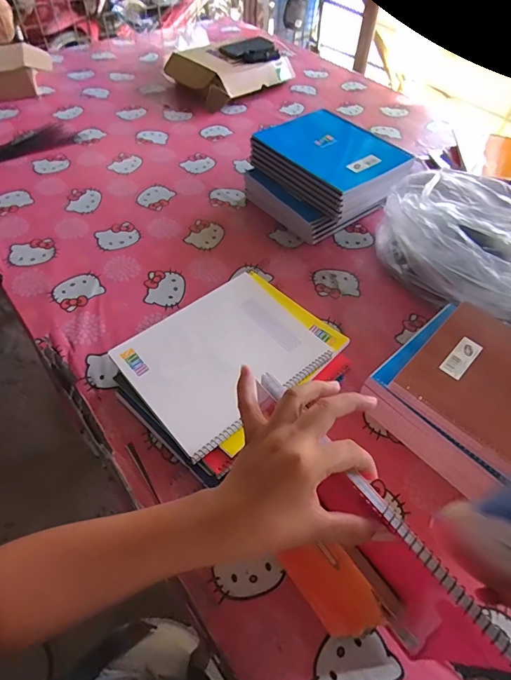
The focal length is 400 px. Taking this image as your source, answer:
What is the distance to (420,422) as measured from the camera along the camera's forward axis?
0.521 meters

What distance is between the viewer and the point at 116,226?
0.783m

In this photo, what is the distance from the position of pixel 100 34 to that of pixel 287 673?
2022mm

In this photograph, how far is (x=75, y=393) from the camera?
1.845 feet

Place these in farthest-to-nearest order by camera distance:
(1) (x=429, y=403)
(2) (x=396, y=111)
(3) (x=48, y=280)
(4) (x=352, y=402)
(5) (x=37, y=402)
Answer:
(5) (x=37, y=402) → (2) (x=396, y=111) → (3) (x=48, y=280) → (1) (x=429, y=403) → (4) (x=352, y=402)

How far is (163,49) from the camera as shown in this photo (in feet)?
4.678

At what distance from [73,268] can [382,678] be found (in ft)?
2.340

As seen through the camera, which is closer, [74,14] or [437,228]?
[437,228]

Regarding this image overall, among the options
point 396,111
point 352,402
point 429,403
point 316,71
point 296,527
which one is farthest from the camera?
point 316,71

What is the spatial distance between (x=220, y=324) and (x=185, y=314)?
0.183 feet

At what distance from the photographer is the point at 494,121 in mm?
1690

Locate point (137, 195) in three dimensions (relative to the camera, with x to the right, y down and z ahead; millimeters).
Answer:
(-255, -313, 861)

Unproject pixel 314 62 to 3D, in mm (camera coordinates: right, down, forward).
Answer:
(203, -948, 1361)

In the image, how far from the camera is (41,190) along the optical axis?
860 millimetres

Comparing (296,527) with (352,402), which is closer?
(296,527)

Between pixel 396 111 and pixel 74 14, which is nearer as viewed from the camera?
pixel 396 111

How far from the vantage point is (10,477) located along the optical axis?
150.5 centimetres

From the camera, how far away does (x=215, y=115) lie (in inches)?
43.62

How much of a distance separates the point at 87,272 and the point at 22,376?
110.5cm

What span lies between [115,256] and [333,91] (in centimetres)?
92.0

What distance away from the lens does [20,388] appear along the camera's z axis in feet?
5.102

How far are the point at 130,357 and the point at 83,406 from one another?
0.303ft

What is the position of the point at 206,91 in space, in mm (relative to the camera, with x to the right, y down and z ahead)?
(-137, -687, 1101)
